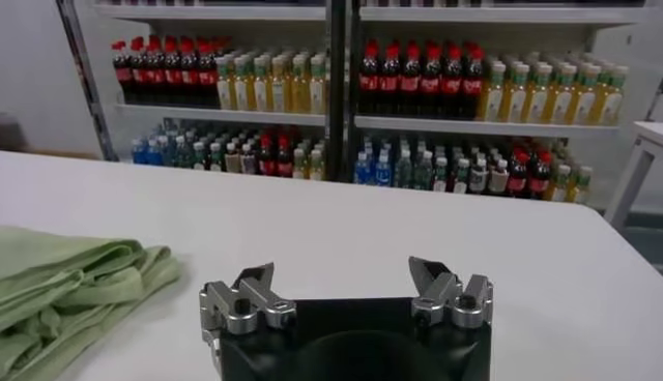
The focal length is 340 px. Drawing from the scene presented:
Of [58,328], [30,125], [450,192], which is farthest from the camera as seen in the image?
[30,125]

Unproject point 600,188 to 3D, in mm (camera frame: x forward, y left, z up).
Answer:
(1335, -1039, 22)

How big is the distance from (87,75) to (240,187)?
3.792 feet

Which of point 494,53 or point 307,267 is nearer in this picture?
point 307,267

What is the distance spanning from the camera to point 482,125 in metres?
1.173

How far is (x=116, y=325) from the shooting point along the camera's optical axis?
32.8 centimetres

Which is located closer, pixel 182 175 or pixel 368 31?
pixel 182 175

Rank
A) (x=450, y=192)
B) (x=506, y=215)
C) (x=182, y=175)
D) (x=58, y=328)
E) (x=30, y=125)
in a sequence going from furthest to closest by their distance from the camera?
(x=30, y=125) > (x=450, y=192) > (x=182, y=175) > (x=506, y=215) > (x=58, y=328)

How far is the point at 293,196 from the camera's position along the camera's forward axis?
56.0cm

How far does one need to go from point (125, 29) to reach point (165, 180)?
142.9cm

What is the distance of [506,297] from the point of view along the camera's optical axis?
1.211ft

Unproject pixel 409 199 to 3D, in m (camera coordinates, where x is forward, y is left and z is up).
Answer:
(0.559, -0.121, -0.008)

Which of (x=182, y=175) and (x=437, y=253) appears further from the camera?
(x=182, y=175)

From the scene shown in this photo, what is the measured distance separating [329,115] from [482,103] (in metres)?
0.533

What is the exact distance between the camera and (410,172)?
1308 millimetres

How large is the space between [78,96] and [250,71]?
1.507 m

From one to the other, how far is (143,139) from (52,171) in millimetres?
947

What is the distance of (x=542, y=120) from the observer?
3.851 ft

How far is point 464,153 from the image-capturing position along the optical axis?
1.367 m

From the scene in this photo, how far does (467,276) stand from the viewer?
0.397m

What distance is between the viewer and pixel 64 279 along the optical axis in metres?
0.317

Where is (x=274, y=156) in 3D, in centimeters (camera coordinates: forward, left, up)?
(138.7, 24.8, 15.2)

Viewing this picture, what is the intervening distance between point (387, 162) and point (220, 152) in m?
0.688
